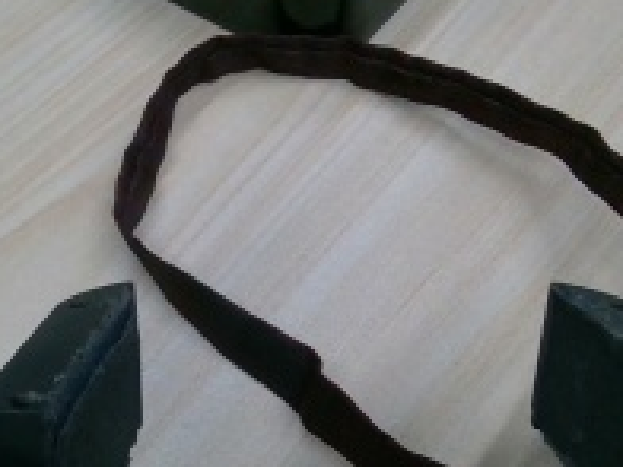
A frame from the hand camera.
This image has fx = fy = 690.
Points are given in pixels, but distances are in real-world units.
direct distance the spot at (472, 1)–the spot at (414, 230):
90 millimetres
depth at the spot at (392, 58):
208 millimetres
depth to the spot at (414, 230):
185 millimetres
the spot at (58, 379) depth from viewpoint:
72 millimetres
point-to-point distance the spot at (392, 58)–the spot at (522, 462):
119 millimetres
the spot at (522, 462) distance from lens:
152 millimetres
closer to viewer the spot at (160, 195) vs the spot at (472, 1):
the spot at (160, 195)
